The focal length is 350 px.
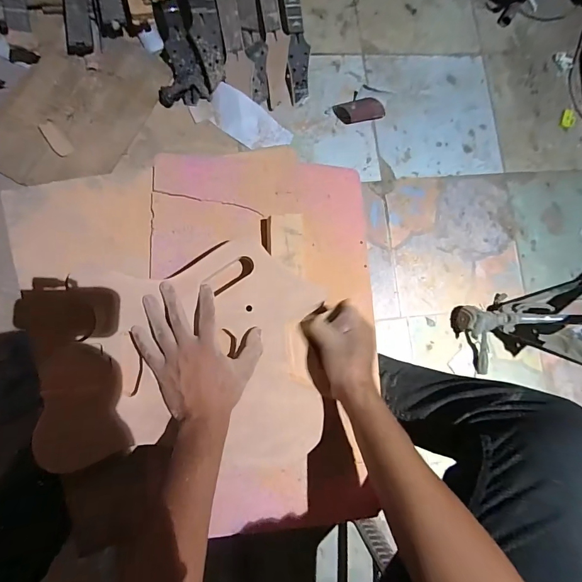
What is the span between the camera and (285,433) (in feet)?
1.565

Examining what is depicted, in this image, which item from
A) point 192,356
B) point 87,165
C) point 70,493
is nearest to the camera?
point 192,356

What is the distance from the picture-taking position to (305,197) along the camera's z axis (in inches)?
22.31

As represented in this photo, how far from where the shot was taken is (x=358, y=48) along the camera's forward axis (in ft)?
3.560

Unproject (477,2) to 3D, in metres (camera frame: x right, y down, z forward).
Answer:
(0.580, -0.910, 1.181)

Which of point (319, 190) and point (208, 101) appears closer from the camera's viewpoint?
point (319, 190)

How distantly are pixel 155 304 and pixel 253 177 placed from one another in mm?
256

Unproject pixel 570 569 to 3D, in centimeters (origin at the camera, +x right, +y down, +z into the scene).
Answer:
(26.1, 26.3, 36.3)

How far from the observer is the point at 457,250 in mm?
1075

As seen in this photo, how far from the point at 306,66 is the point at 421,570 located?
1096 mm

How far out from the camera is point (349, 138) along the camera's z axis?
3.447 ft

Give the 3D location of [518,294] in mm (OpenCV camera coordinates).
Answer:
(642, 9, 1084)

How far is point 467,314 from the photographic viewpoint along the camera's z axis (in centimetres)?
98.6

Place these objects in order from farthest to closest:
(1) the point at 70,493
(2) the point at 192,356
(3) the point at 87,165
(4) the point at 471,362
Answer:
(4) the point at 471,362
(3) the point at 87,165
(1) the point at 70,493
(2) the point at 192,356

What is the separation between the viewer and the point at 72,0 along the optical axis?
0.845 m

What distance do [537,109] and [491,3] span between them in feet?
1.183

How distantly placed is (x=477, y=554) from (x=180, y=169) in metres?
0.564

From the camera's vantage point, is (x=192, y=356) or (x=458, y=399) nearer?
(x=192, y=356)

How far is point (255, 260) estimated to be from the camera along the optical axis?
0.468 metres

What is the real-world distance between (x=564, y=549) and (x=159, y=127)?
108.2cm

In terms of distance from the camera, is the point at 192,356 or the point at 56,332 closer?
the point at 192,356

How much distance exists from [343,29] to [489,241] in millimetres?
774

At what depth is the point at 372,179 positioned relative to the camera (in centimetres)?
104.6
